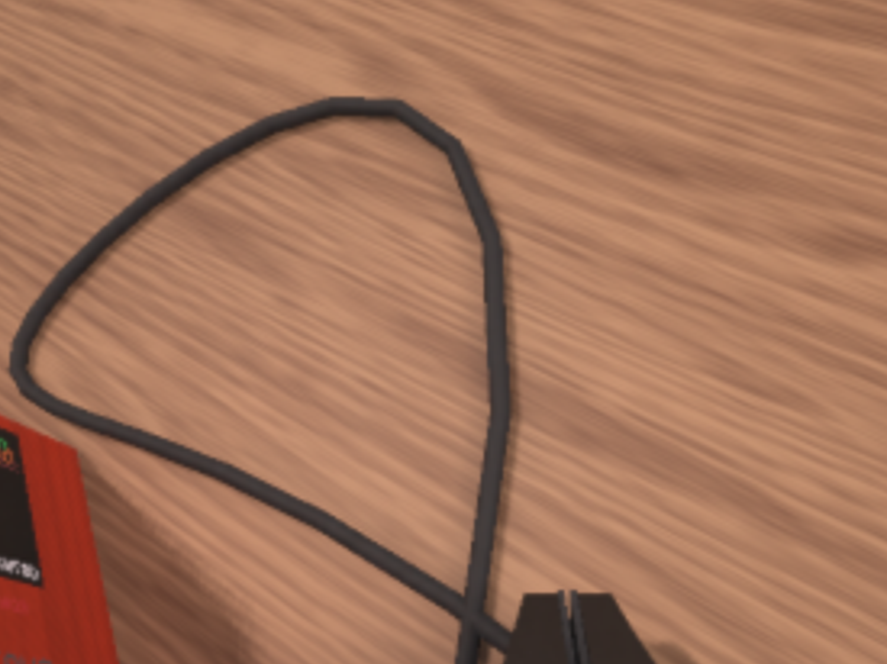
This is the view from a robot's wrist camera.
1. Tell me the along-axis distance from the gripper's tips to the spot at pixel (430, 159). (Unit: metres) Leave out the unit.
0.070
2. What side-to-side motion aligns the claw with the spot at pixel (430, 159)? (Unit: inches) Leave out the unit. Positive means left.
0.9
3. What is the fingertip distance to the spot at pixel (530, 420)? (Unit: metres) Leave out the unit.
0.040
